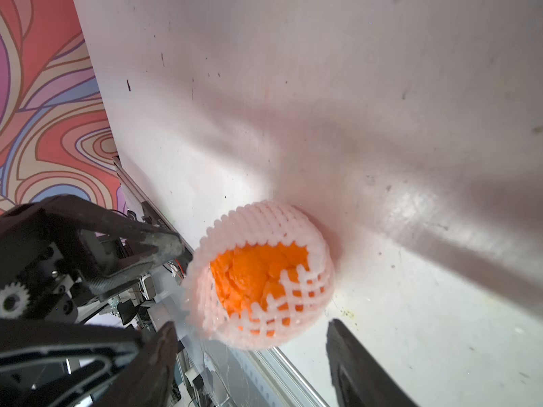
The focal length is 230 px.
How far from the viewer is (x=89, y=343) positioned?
0.316 feet

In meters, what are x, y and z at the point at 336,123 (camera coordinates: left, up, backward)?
(-0.032, 0.037, -0.116)

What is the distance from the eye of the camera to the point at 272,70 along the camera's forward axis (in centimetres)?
13.1

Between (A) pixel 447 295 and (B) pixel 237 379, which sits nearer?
(A) pixel 447 295

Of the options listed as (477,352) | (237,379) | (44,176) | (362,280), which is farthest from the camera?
(44,176)

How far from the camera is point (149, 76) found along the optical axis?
250 mm

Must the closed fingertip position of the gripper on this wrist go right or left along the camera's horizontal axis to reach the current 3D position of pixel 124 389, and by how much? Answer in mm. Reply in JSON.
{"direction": "left", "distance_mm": 34}

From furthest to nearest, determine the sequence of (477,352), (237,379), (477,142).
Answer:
(237,379) > (477,352) > (477,142)

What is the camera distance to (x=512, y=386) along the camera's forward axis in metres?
0.103

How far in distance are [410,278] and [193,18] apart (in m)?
0.210

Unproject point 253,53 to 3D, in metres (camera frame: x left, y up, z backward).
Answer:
(0.011, 0.084, -0.136)

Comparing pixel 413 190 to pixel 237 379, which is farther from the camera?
pixel 237 379

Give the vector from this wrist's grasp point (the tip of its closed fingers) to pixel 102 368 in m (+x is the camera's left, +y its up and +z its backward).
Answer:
(0.074, -0.023, -0.007)

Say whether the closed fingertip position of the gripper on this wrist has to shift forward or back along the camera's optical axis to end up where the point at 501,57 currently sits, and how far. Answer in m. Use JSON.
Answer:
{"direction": "back", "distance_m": 0.021}

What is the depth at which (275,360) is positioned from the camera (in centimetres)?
26.1

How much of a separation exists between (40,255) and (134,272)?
56 millimetres

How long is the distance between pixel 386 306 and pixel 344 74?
11.5cm

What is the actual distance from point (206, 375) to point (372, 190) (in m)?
0.651

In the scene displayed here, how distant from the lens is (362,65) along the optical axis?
0.325 feet

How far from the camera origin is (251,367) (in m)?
0.315

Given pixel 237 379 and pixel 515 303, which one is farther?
pixel 237 379

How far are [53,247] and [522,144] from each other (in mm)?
235

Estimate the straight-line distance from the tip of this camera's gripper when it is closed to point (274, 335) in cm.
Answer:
3.0

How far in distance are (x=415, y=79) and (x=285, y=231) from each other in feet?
0.270

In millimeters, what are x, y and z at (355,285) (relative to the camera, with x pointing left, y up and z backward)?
(-50, -47, -143)

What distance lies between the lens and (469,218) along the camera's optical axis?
93mm

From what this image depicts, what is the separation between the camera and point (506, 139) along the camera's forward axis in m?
0.079
